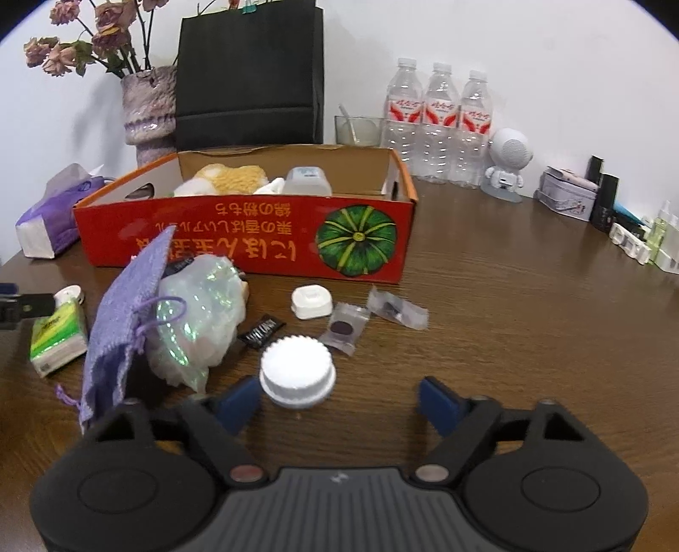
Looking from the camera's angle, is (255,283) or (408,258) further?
(408,258)

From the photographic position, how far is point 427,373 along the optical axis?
18.1 centimetres

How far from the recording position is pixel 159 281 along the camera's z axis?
148 millimetres

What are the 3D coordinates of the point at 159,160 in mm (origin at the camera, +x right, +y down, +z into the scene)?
(-256, -206, 358)

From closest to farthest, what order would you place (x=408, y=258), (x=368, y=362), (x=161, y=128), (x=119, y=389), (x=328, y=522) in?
1. (x=328, y=522)
2. (x=119, y=389)
3. (x=368, y=362)
4. (x=408, y=258)
5. (x=161, y=128)

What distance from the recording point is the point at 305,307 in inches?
8.33

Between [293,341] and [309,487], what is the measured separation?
0.120 meters

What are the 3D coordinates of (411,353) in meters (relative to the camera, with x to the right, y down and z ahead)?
(0.045, 0.030, 0.194)

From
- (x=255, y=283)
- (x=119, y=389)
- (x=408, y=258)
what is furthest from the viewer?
(x=408, y=258)

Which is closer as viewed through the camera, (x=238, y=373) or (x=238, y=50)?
(x=238, y=373)

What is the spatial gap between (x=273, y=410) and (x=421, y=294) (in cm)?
14.6

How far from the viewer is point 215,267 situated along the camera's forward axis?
6.50 inches

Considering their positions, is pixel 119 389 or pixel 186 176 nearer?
pixel 119 389

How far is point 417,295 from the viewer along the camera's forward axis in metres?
0.241

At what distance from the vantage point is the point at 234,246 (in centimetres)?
24.1

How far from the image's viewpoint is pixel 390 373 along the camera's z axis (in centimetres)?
18.0

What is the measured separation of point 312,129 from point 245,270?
302mm

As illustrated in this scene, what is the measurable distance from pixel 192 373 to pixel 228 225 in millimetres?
130

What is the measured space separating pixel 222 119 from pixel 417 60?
35.9 centimetres

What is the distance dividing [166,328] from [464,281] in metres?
0.232

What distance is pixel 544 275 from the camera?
281 millimetres

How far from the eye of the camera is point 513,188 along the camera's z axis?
1.625 feet

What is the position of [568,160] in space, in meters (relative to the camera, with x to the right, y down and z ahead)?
(0.477, -0.303, 0.479)
